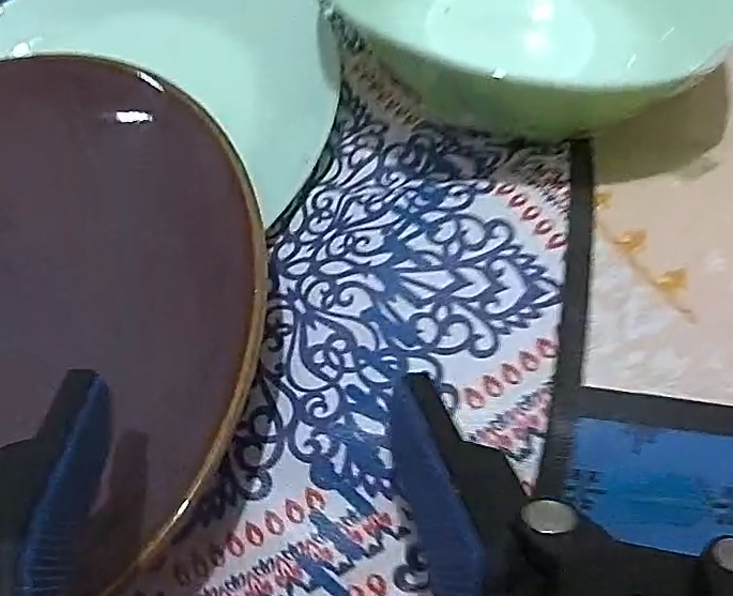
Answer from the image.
Input: How far into the scene is the surface at x=291, y=531, counting from the camera?
A: 4.9 cm B: 8.0 cm C: 13.2 cm D: 21.8 cm
Output: C
Input: Can you measure the surface at x=596, y=555 to the surface at x=370, y=433?
A: 3.4 cm B: 14.2 cm C: 6.9 cm D: 1.7 cm
Output: C
Input: am i right that the surface at x=596, y=555 is further from camera than the surface at x=110, y=72
A: No B: Yes
Output: A
Input: In this image, which is closer: the surface at x=370, y=433 or the surface at x=82, y=169?
A: the surface at x=82, y=169 B: the surface at x=370, y=433
Output: B
